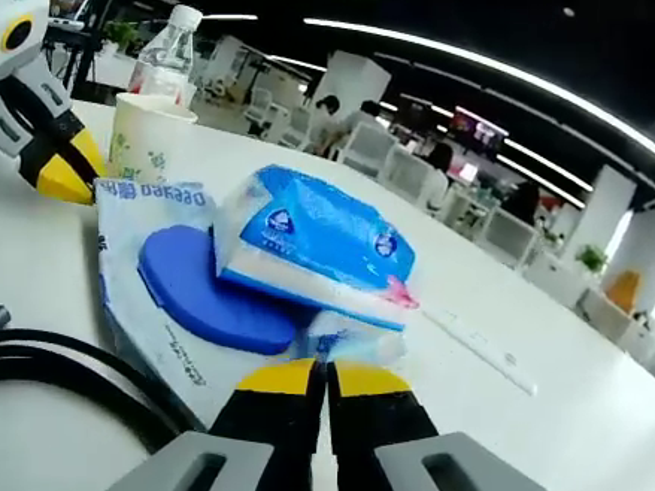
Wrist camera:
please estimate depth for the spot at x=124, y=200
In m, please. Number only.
0.184
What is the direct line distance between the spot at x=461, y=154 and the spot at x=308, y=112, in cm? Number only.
184.4
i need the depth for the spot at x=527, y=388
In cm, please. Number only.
23.7
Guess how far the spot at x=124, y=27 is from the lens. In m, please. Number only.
1.894
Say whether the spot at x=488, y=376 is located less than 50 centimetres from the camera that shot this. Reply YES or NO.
YES
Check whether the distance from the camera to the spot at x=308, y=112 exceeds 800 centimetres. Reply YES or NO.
NO
